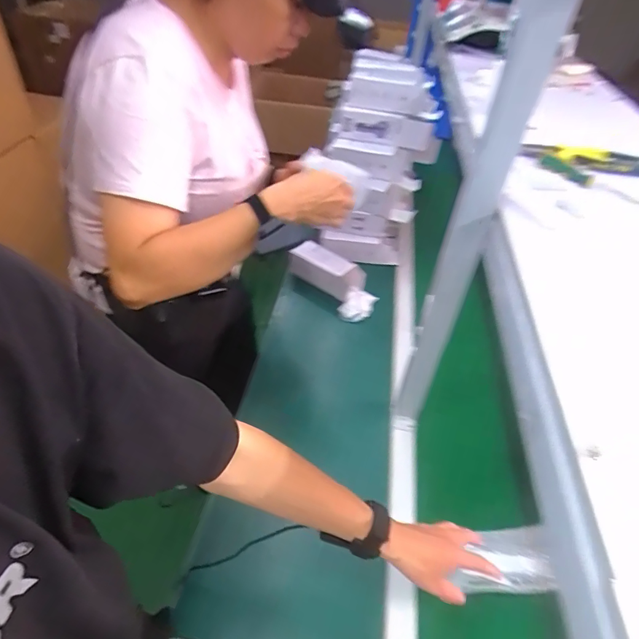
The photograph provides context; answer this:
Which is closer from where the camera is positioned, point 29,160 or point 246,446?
point 246,446

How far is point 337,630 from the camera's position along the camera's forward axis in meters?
0.644

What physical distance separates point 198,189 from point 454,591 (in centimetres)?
64.1

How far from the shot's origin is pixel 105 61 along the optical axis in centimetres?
53.3

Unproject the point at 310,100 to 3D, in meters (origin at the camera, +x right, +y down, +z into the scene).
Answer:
(-0.041, -1.012, 1.979)

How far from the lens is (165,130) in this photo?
0.530m

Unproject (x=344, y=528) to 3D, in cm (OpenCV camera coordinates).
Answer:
(2.7, 22.4, 45.9)

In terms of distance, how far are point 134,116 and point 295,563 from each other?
26.69 inches

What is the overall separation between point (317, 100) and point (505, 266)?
5.741 feet

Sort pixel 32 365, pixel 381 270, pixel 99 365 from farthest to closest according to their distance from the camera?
1. pixel 381 270
2. pixel 99 365
3. pixel 32 365

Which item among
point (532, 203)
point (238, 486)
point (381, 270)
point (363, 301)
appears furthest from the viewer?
point (381, 270)

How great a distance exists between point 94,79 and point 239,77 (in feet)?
1.065

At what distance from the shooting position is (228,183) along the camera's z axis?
0.706 metres

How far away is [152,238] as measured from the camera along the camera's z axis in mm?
550

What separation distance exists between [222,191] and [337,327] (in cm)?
46.8

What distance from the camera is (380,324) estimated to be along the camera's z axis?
1045 mm

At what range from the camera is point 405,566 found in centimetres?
47.6

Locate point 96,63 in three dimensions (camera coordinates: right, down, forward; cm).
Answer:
(-27.9, -32.0, 53.5)

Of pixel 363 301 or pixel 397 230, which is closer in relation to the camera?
pixel 363 301

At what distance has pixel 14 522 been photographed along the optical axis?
0.241 metres

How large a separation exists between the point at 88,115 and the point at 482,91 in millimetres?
862

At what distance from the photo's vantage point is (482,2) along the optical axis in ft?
4.664

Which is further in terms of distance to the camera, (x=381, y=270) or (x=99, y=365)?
(x=381, y=270)
